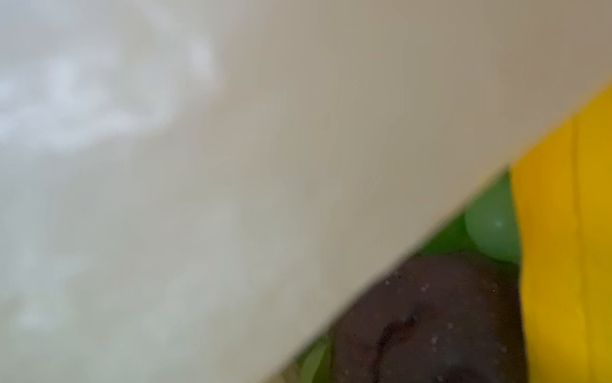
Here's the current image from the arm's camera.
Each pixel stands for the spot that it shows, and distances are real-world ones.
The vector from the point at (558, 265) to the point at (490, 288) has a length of 2.1 centimetres.
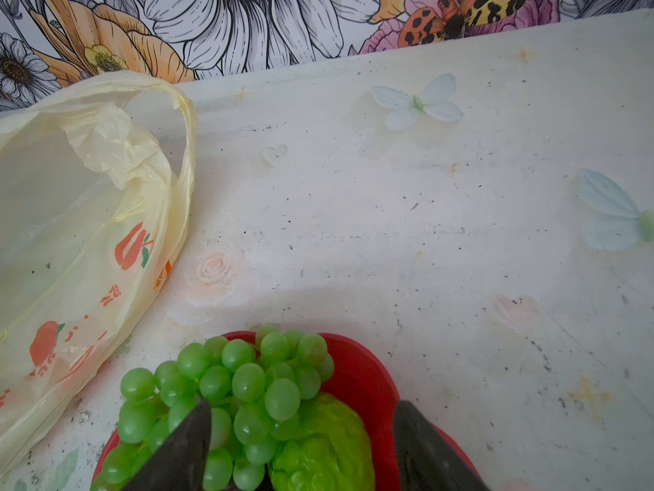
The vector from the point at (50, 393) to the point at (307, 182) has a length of 29.8 centimetres.
